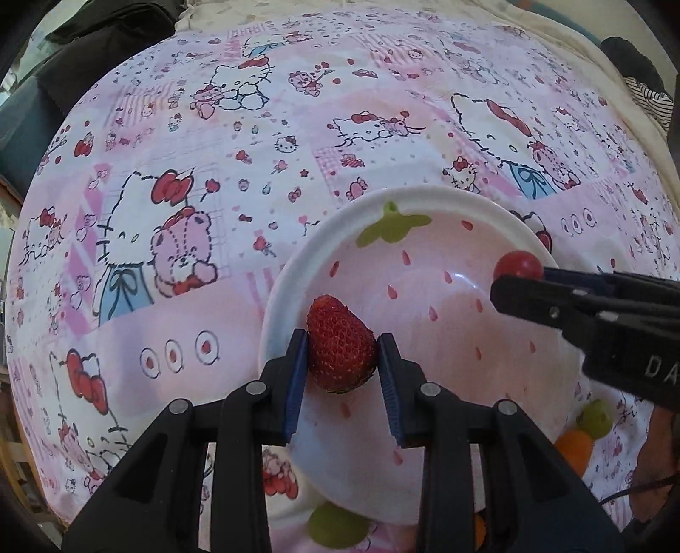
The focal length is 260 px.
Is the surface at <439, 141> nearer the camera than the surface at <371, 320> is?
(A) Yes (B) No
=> B
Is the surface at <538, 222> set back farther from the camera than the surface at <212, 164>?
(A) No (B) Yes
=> A
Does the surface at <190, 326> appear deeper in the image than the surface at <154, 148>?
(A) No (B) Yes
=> A
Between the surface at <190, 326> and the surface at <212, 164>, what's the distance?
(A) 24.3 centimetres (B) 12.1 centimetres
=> B
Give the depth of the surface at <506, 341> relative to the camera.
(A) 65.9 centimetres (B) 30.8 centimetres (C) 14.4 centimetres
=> C
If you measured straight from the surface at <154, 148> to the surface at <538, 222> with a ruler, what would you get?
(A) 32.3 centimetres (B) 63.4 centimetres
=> A
